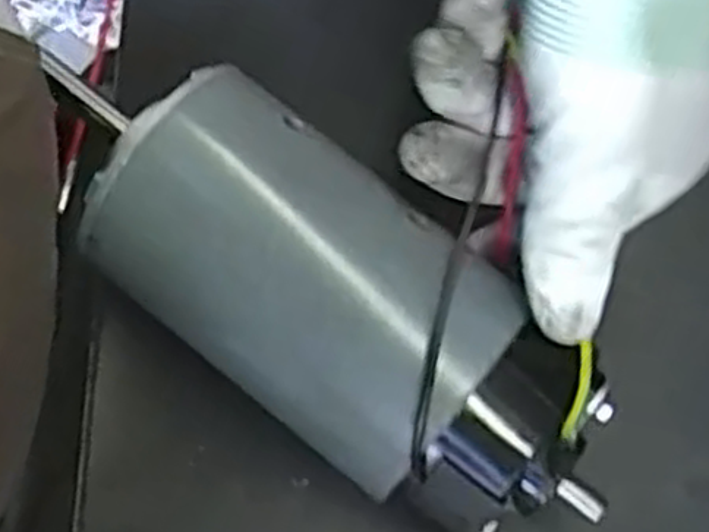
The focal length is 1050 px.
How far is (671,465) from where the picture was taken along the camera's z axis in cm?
37.1

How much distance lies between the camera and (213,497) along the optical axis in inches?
14.27

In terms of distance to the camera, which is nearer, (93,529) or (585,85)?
(585,85)

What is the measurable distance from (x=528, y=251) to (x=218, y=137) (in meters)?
0.104

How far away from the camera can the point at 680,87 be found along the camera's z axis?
262 millimetres

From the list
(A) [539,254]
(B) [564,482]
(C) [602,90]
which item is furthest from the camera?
(B) [564,482]

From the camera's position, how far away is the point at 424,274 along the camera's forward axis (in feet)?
1.041

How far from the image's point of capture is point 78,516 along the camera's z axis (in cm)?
36.5

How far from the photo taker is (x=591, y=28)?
0.255 meters

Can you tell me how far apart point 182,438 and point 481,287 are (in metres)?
0.120

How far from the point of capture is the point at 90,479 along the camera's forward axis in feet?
1.195

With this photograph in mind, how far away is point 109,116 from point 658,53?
181mm

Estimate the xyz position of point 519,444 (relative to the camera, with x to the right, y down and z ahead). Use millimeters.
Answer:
(47, 51, 301)

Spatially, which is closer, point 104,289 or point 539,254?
point 539,254

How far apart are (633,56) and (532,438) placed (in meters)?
0.110

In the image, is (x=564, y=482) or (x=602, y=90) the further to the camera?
(x=564, y=482)

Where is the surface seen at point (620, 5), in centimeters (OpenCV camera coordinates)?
(6.2, -6.1, 24.9)

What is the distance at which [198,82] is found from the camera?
0.329 meters

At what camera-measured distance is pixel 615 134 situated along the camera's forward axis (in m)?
0.267

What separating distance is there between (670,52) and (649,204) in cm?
6.0

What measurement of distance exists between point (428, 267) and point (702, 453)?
0.427 feet

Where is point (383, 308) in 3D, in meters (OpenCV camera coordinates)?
(0.008, 0.013, 0.311)

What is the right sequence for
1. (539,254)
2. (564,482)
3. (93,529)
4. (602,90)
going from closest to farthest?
1. (602,90)
2. (539,254)
3. (564,482)
4. (93,529)
